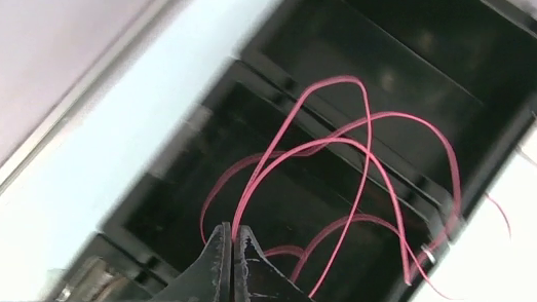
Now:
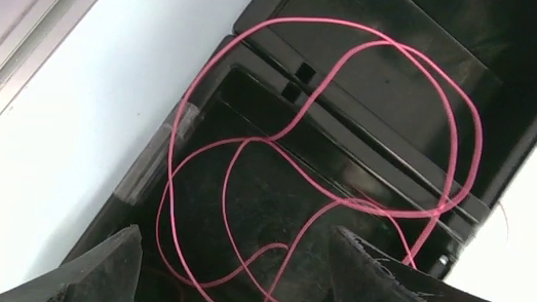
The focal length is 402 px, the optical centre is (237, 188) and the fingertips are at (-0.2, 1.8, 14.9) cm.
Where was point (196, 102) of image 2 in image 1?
[208, 105]
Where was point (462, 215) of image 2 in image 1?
[425, 198]
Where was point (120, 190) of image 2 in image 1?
[153, 169]
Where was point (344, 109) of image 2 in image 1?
[323, 113]
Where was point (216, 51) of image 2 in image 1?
[223, 70]
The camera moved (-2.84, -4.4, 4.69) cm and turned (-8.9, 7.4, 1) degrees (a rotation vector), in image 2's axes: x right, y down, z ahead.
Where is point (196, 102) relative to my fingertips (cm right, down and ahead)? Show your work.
In image 1: (208, 105)
Lens distortion: small
Corrected for the turn = (208, 105) rotated by (8.9, -7.4, -1) degrees = (150, 36)
Disparity in y = 36 − 102 = -66 px
Pixels from centre = 36 − 188 = -152 px
Depth = (focal length × move down − pixels from centre × move ahead) / disparity = (402 × (-4.4) − (-152) × 4.69) / (-66) = (-1768.8 − (-712.88)) / (-66) = -1055.92 / (-66) = 16.0 cm
Right of the camera = (x − centre x) × depth / focal length = (196 − 237) × 16.0 / 402 = -1.6 cm
Down from the camera = (y − centre y) × depth / focal length = (102 − 188) × 16.0 / 402 = -3.4 cm
Offset = (right, down, depth) − fingertips = (-1.6, -3.4, 16.0) − (-0.2, 1.8, 14.9) = (-1.4, -5.2, 1.1) cm
If I closed now, would that point be between the fingertips? no
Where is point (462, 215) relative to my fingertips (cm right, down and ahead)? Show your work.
In image 1: (425, 198)
Lens distortion: small
Corrected for the turn = (425, 198) rotated by (8.9, -7.4, -1) degrees = (366, 134)
Disparity in x = 366 − 462 = -96 px
Pixels from centre = 366 − 237 = 129 px
Depth = (focal length × move right − pixels from centre × move ahead) / disparity = (402 × (-2.84) − 129 × 4.69) / (-96) = (-1141.68 − 605.01) / (-96) = -1746.69 / (-96) = 18.2 cm
Right of the camera = (x − centre x) × depth / focal length = (462 − 237) × 18.2 / 402 = 10.2 cm
Down from the camera = (y − centre y) × depth / focal length = (215 − 188) × 18.2 / 402 = 1.2 cm
Offset = (right, down, depth) − fingertips = (10.2, 1.2, 18.2) − (-0.2, 1.8, 14.9) = (10.4, -0.6, 3.3) cm
If I closed now, would that point be between the fingertips? no
